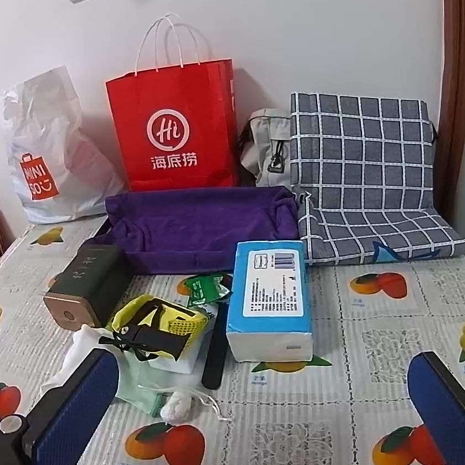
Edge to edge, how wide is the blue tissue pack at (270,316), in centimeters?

I'd say 8.6 cm.

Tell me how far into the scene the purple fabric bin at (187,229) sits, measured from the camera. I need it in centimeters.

Approximately 59.7 cm.

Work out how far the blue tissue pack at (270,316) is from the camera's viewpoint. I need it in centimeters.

The depth is 35.4 cm.

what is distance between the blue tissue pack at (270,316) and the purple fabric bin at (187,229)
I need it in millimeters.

About 302 mm apart.

